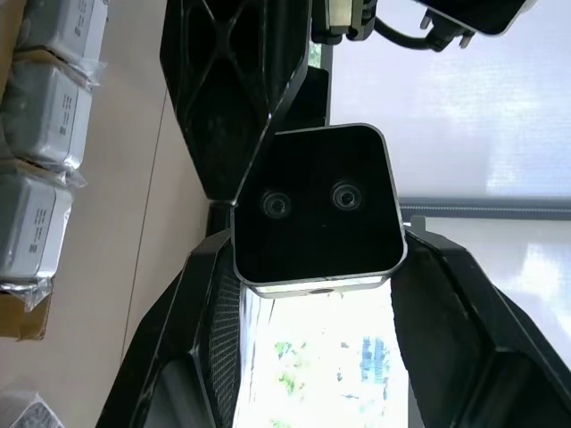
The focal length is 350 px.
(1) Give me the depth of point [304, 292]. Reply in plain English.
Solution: The distance between the lens and point [304, 292] is 0.092 meters.
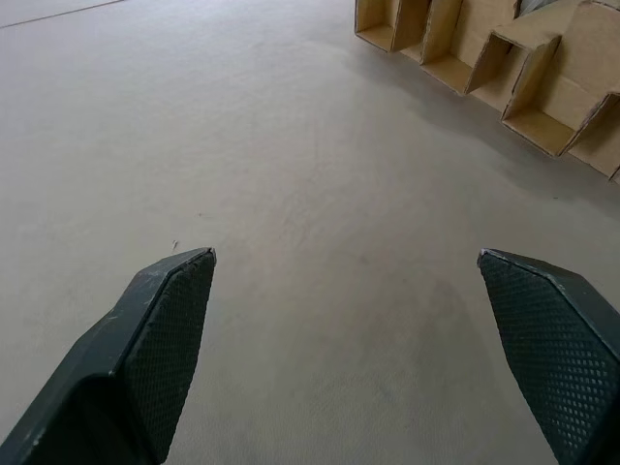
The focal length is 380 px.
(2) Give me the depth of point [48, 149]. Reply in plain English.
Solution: The distance between the lens and point [48, 149] is 0.148 meters.
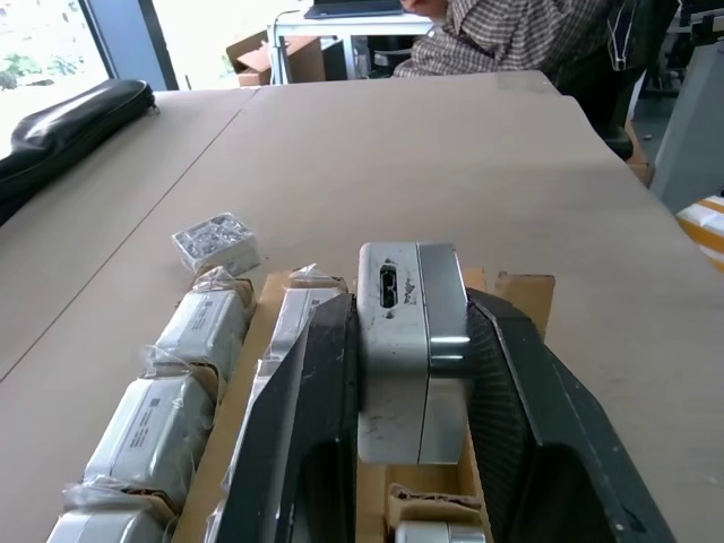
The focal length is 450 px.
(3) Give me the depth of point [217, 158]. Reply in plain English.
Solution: The distance between the lens and point [217, 158] is 0.433 meters.
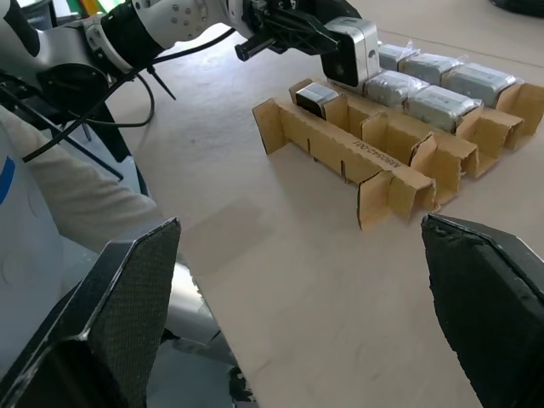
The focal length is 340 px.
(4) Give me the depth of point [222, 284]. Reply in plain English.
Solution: The distance between the lens and point [222, 284] is 0.240 meters.
